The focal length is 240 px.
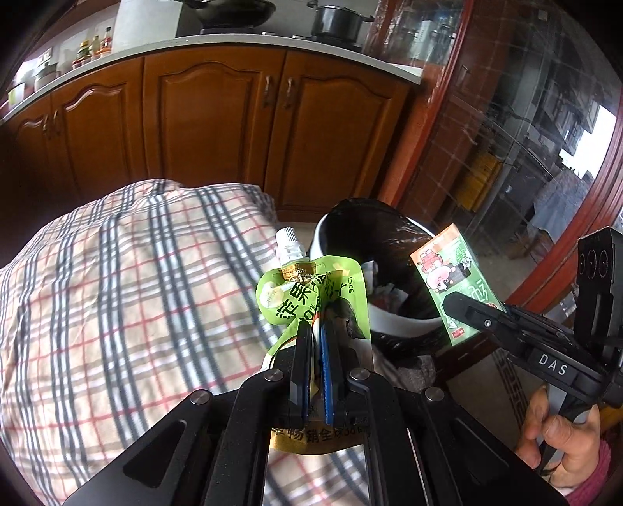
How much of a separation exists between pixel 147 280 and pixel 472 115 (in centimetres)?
104.2

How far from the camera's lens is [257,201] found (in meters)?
0.354

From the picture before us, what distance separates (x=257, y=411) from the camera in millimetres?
59

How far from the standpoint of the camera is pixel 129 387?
0.446 ft

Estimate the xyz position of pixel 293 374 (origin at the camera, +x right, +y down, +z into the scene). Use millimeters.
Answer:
(-8, 39, 80)

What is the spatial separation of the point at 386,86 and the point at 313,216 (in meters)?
0.630

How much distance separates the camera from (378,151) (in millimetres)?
846

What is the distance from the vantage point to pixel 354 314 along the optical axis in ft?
0.425

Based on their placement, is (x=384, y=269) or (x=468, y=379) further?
(x=468, y=379)

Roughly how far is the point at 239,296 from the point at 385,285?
0.259 metres

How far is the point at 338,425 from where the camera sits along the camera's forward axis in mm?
65

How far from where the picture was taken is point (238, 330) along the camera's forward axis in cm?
19.9

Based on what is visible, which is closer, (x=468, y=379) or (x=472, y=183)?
(x=468, y=379)

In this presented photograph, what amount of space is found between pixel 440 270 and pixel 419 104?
0.854m

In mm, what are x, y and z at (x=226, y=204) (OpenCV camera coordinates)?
(-125, -86, 313)

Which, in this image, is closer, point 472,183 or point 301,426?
point 301,426

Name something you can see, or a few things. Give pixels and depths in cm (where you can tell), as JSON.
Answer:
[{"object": "plaid-covered table", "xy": [116, 296], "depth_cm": 18.5}, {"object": "flat green drink pouch", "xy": [311, 289], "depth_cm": 13.5}, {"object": "red-framed glass door", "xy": [525, 148]}, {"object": "pot", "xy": [334, 23]}]

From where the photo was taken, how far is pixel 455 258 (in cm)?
15.7
